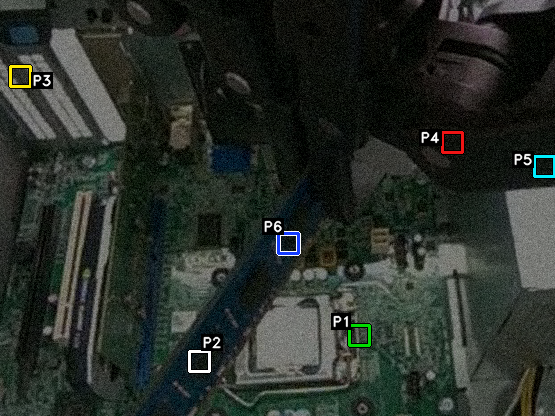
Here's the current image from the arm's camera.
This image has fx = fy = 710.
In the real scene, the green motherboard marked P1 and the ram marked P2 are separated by 23.6 centimetres, point to point.
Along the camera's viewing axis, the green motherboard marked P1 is 38.8 centimetres out.
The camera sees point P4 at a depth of 10.8 centimetres.
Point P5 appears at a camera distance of 10.0 centimetres.
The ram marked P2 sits 16.2 centimetres from the camera.
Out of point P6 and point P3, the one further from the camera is point P3.
